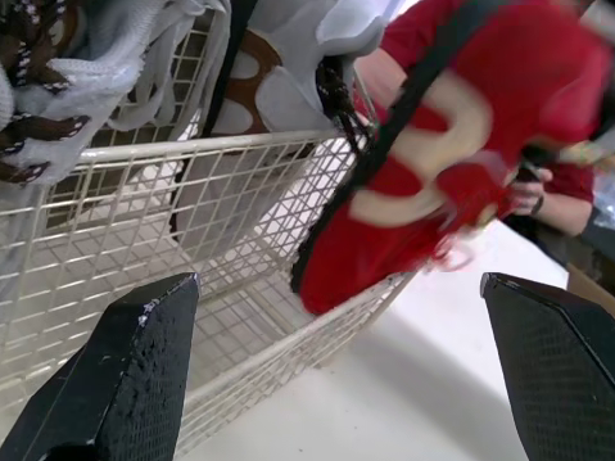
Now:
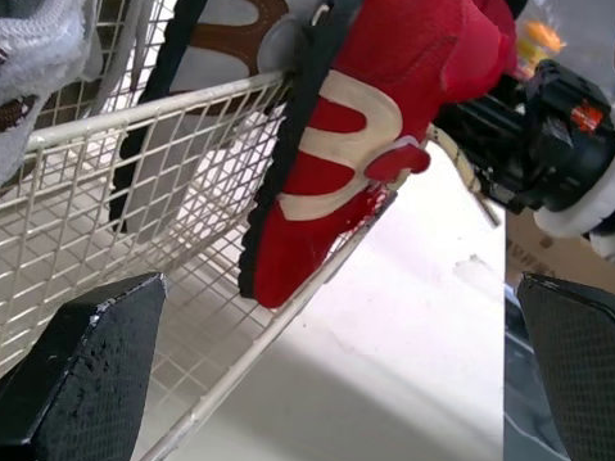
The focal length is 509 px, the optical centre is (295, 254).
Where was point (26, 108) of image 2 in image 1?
[79, 125]
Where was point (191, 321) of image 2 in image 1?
[221, 350]
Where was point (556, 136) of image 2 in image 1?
moved
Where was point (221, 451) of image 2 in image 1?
out of view
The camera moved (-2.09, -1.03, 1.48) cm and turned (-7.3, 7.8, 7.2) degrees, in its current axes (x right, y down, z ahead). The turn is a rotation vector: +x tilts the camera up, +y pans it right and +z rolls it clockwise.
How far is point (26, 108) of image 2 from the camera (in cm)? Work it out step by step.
Match in image 1: (79, 125)
Lens distortion: small
Corrected for the turn = (79, 125) rotated by (7.3, -7.8, -7.2) degrees = (-40, 77)
Parallax in x = -40 - 26 = -66 px
Pixels from centre = -40 - 295 = -335 px
Depth = (focal length * move right - pixels from centre * move ahead) / parallax = (509 * (-2.09) - (-335) * 1.48) / (-66) = (-1063.81 - (-495.8)) / (-66) = -568.01 / (-66) = 8.6 cm
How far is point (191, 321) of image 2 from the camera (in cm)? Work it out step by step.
Match in image 1: (221, 350)
Lens distortion: small
Corrected for the turn = (221, 350) rotated by (7.3, -7.8, -7.2) degrees = (159, 299)
Parallax in x = 159 - 191 = -32 px
Pixels from centre = 159 - 295 = -136 px
Depth = (focal length * move right - pixels from centre * move ahead) / parallax = (509 * (-2.09) - (-136) * 1.48) / (-32) = (-1063.81 - (-201.28)) / (-32) = -862.53 / (-32) = 27.0 cm
